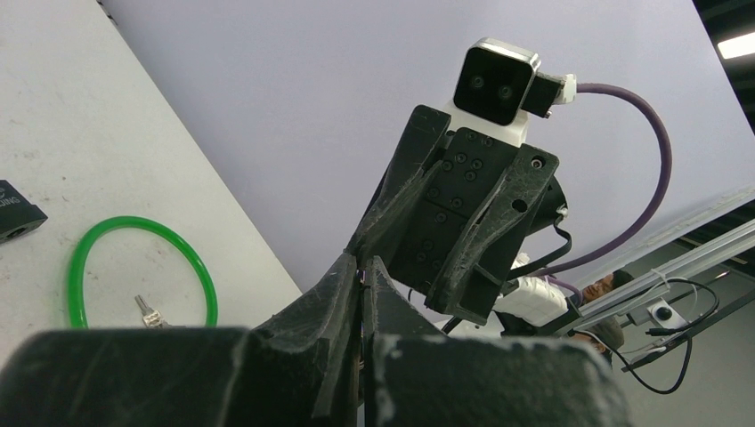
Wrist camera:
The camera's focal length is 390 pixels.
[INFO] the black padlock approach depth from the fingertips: 0.128 m
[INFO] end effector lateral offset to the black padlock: 0.308 m to the left
